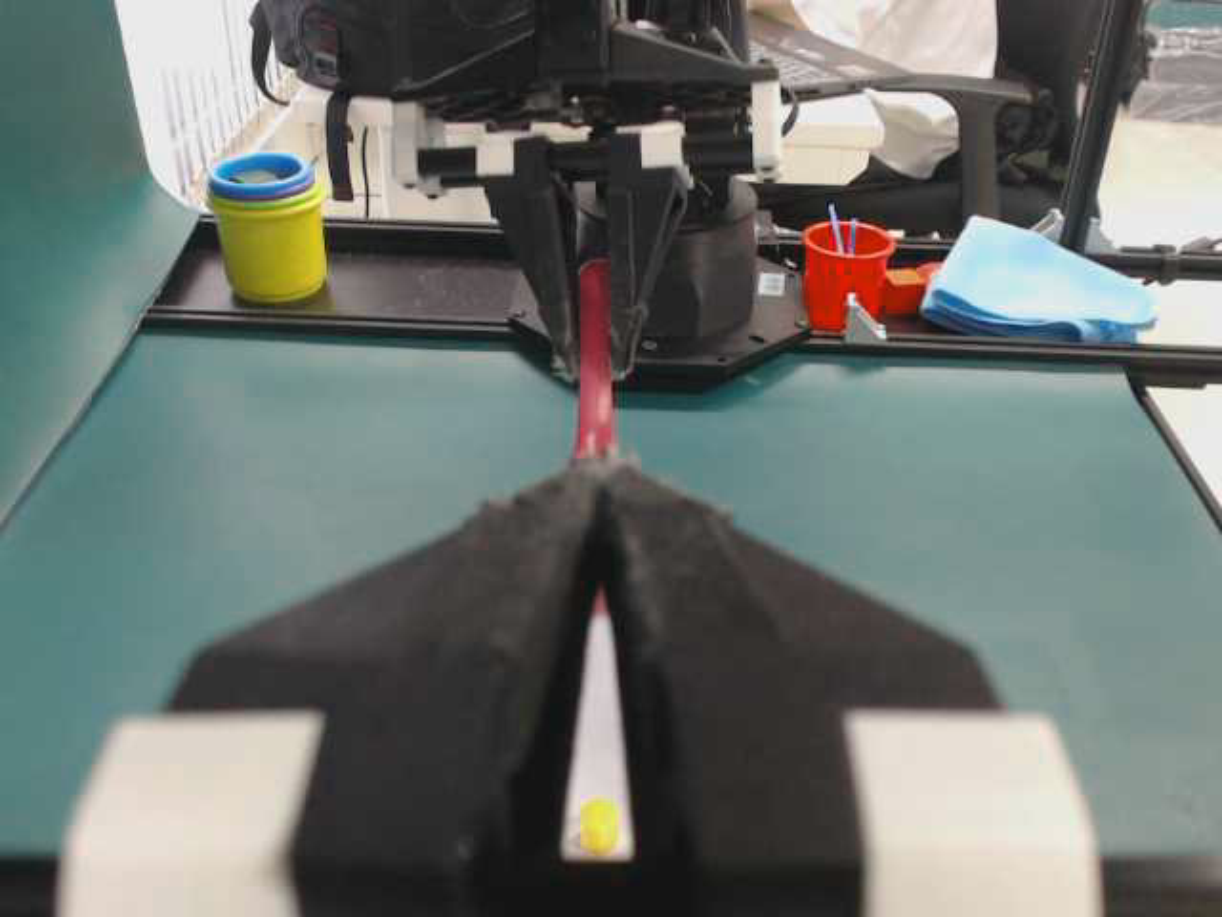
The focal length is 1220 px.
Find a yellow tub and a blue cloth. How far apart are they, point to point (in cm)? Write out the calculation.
Yellow tub: pixel (270, 237), depth ≈ 78.8 cm
Blue cloth: pixel (1032, 281), depth ≈ 85.7 cm
Difference across the image ≈ 52.0 cm
Depth difference = 85.7 − 78.8 = 6.9 cm
Straight-line distance = √(difference across the image² + depth difference²) = √(52.0² + 6.9²) = 52.5 cm
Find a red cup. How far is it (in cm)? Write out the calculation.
Pixel: (850, 274)
Edges: (802, 277), (884, 277)
Span in pixels = 884 − 802 = 82 px
Physical span ≈ 5.4 cm
Depth = focal length × physical span ÷ span in pixels = 1220 × 5.4 ÷ 82 = 80.3 cm
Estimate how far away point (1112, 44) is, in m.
0.82
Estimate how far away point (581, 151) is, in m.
0.37
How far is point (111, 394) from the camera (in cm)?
70.8
